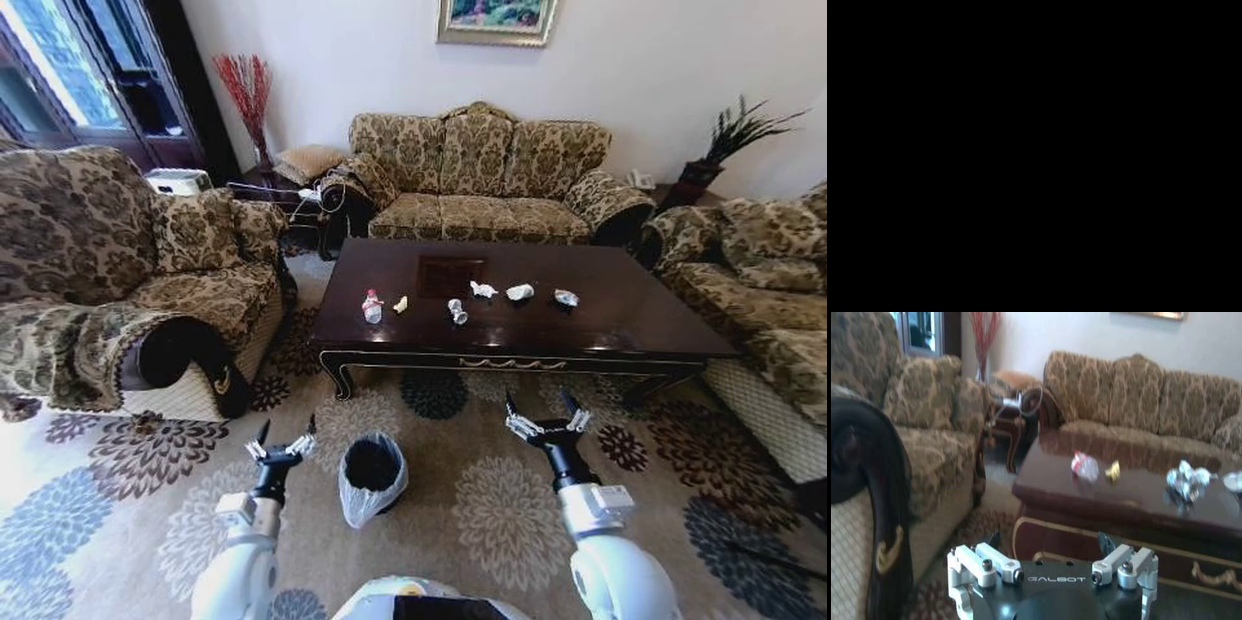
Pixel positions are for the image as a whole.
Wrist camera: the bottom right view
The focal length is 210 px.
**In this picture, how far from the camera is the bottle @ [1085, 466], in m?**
0.726

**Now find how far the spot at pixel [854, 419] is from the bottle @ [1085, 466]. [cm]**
69.2

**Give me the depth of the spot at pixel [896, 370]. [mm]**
1301

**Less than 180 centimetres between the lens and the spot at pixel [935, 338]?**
no

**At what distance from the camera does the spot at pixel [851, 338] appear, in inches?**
43.9

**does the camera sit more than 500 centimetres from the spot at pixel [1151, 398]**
no

